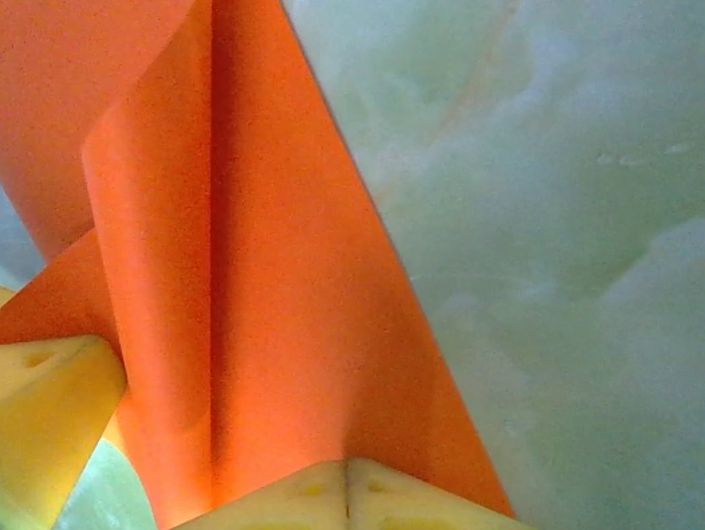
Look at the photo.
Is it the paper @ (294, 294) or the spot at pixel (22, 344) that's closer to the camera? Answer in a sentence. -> The paper @ (294, 294) is nearer.
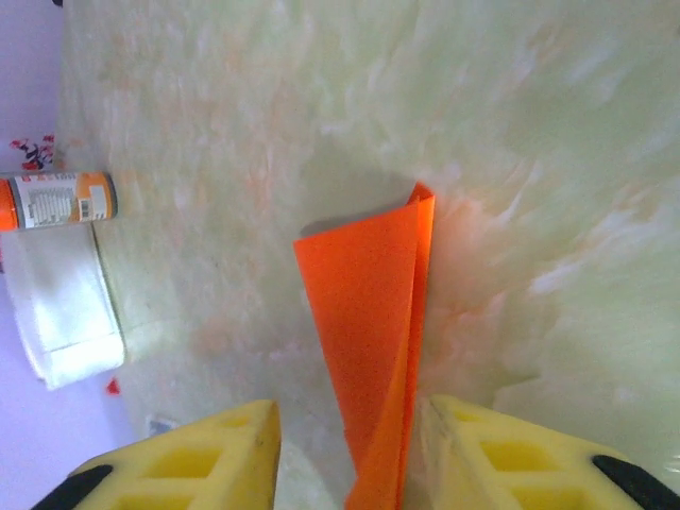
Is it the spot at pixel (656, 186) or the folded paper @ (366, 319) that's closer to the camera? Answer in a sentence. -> The spot at pixel (656, 186) is nearer.
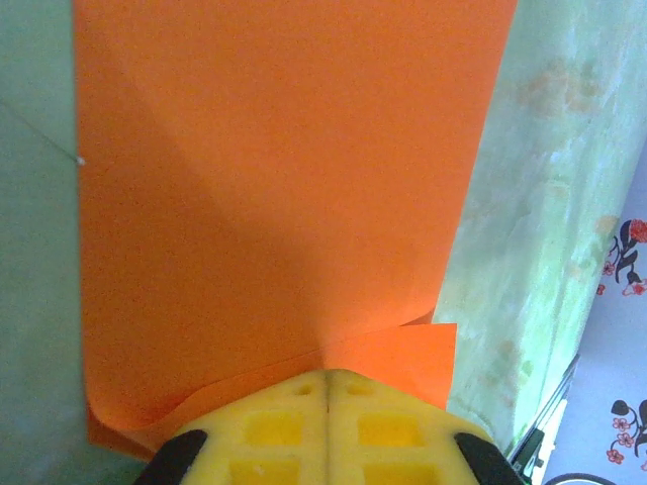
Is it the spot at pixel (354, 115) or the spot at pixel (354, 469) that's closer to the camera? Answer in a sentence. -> The spot at pixel (354, 469) is nearer.
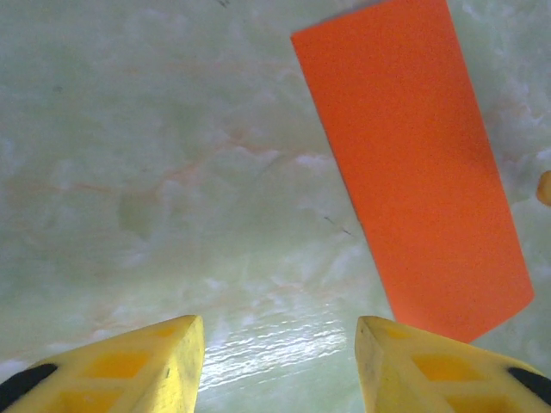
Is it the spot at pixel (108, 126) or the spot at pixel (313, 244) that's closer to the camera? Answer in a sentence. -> The spot at pixel (108, 126) is nearer.
